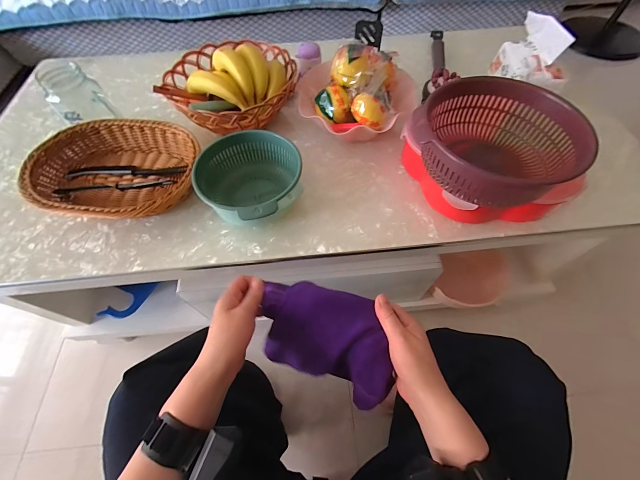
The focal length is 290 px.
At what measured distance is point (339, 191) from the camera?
0.509 m

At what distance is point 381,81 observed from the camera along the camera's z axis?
470mm

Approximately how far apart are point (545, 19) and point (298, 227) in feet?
2.003

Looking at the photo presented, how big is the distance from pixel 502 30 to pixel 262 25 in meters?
1.086

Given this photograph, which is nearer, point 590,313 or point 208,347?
point 208,347

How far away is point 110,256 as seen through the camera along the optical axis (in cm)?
45.0

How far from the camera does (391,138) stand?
564 millimetres

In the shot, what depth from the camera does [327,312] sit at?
34.8 centimetres

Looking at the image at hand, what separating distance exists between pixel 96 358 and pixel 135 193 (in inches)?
25.09

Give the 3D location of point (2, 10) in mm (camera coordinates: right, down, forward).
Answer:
(-1221, -885, 1105)

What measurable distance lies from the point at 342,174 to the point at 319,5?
113.6cm

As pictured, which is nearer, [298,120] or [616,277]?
[298,120]

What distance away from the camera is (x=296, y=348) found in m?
0.391

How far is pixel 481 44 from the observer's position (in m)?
0.707

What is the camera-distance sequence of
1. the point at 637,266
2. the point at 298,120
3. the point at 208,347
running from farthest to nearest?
the point at 637,266, the point at 298,120, the point at 208,347

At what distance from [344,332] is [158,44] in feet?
5.415

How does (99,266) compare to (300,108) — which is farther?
(300,108)

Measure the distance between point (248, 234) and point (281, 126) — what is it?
0.278m

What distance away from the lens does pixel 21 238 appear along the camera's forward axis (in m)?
0.467

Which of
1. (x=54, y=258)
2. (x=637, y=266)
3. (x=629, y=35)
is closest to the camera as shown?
(x=54, y=258)

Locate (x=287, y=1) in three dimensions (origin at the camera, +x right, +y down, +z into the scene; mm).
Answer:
(-137, -1008, 1213)

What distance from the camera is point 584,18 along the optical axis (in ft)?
5.263

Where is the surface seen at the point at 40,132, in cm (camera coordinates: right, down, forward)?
(-57.1, -22.1, 58.7)
